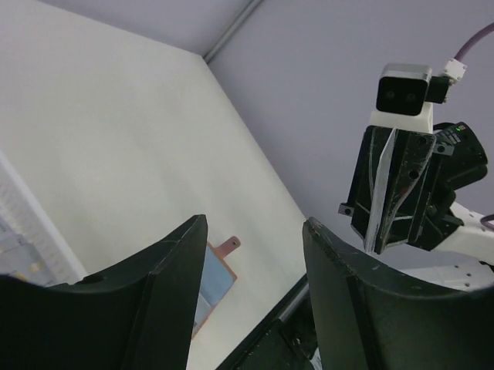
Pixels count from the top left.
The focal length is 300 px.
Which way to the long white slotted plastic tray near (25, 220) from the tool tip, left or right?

The answer is left.

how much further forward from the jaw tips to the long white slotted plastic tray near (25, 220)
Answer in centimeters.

Approximately 9.7 centimetres.

